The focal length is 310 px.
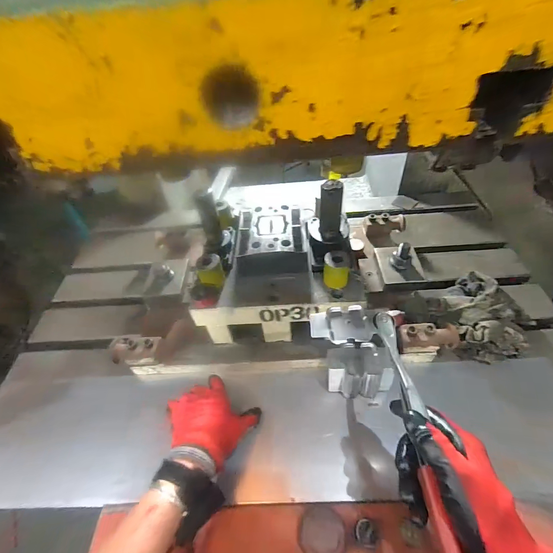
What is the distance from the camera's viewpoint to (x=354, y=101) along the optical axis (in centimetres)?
16.9

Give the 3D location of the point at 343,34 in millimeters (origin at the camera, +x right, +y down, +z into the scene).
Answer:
(32, -115, 147)

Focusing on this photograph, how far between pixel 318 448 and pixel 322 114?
48.2 centimetres

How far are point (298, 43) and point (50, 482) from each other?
71.5cm

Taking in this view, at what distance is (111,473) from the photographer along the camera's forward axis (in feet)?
1.809

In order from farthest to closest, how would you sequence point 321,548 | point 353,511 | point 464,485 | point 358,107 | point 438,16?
point 353,511, point 321,548, point 464,485, point 358,107, point 438,16

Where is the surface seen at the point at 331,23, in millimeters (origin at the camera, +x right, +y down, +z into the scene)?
(25, -117, 144)

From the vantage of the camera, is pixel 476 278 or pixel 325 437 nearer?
pixel 325 437

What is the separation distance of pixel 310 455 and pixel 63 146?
0.501 metres

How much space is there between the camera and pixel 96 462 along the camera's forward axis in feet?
1.881

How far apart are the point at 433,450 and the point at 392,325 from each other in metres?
0.152

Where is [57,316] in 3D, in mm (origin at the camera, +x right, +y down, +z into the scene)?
(-495, 91, 704)

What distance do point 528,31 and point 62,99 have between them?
9.34 inches

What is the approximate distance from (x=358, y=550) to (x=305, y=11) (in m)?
0.544

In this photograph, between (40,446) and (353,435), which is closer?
(353,435)

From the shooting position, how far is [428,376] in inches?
26.90

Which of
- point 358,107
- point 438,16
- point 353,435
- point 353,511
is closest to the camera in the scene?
point 438,16

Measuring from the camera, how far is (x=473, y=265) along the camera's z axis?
0.742m

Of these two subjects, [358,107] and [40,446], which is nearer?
[358,107]

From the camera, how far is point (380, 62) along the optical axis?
0.511 feet

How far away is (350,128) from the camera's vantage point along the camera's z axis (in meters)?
0.179

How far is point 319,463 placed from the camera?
1.562 feet

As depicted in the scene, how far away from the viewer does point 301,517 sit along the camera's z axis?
0.421 m
